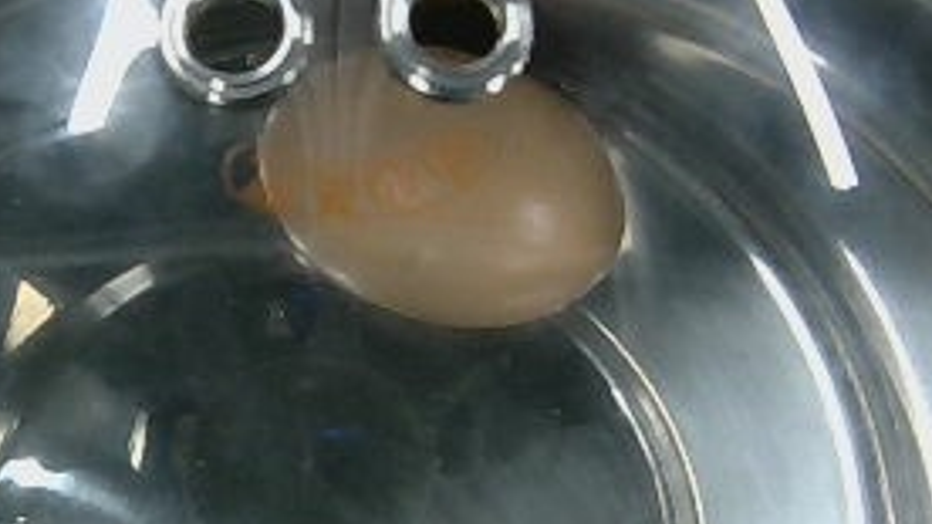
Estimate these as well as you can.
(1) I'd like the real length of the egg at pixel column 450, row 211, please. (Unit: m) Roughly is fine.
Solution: 0.06 metres
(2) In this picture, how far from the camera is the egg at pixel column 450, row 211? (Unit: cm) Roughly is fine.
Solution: 25 centimetres
